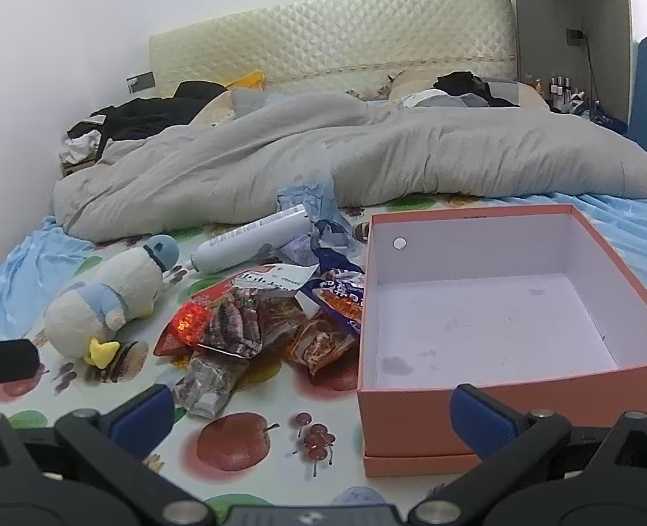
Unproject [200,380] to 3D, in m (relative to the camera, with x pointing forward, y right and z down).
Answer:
(0.486, -0.147, 0.140)

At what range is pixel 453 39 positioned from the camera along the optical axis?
1802 millimetres

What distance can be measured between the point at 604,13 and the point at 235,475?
222.6 centimetres

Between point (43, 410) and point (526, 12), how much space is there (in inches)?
92.32

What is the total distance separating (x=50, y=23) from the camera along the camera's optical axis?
64.73 inches

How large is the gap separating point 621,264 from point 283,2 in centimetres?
200.4

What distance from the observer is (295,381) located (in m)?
0.505

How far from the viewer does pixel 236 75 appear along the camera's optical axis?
1952 millimetres

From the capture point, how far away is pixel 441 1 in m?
1.727

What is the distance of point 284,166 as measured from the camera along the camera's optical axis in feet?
2.952

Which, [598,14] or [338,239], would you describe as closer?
[338,239]

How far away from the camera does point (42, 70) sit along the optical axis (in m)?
1.650

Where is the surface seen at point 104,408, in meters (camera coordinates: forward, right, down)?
(0.493, -0.288, 0.189)

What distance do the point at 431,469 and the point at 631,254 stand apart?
541mm

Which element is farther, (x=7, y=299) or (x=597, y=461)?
(x=7, y=299)

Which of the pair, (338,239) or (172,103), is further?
(172,103)

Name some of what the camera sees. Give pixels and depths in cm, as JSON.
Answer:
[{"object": "plush duck", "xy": [108, 299], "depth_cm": 57.6}, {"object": "white bottle", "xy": [248, 244], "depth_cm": 73.8}, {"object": "open salmon-pink box", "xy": [525, 384], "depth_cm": 29.4}]

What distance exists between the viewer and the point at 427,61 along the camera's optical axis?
186.6cm
